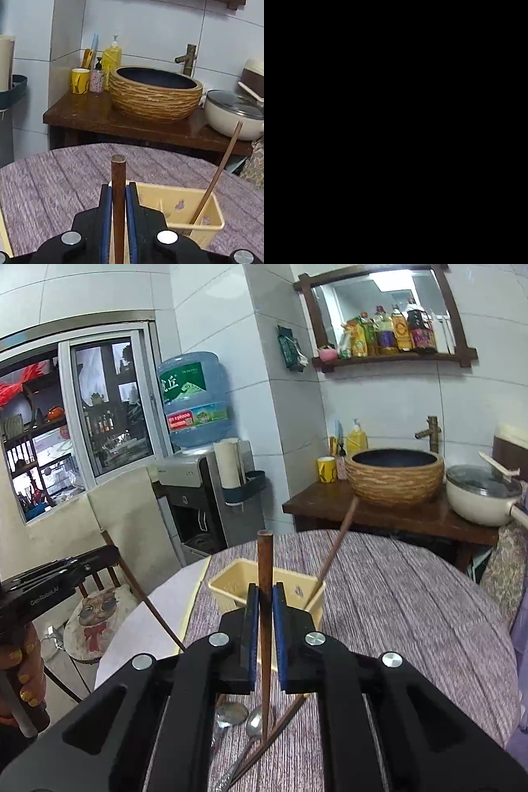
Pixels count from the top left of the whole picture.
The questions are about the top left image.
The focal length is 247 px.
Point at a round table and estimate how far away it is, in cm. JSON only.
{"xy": [54, 187], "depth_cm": 50.5}
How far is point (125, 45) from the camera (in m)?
1.175
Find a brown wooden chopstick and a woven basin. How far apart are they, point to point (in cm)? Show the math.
Brown wooden chopstick: at (118, 169), depth ≈ 11.3 cm
Woven basin: at (156, 93), depth ≈ 81.3 cm
Offset in the image plane ≈ 18.5 cm
Depth offset = 81.3 − 11.3 = 70.0 cm
Straight-line distance = √(offset in the image plane² + depth offset²) = √(18.5² + 70.0²) = 72.4 cm
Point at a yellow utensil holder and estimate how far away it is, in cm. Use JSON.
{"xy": [214, 221], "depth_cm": 27.4}
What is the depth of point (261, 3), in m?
0.988
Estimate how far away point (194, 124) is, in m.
0.943
